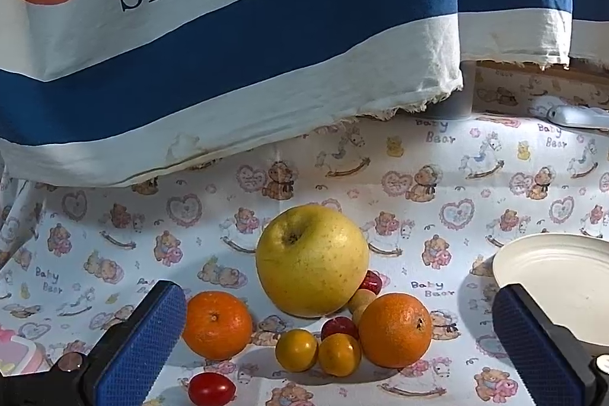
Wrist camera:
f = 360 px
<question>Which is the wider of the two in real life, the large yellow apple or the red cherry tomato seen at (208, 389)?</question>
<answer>The large yellow apple</answer>
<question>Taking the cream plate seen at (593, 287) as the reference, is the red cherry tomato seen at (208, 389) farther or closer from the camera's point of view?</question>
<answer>Closer</answer>
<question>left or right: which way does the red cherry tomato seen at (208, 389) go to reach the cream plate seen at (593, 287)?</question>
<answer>Right</answer>
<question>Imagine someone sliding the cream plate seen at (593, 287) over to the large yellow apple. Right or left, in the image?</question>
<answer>Left</answer>
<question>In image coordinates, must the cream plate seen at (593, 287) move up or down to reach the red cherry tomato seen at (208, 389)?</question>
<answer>Down</answer>
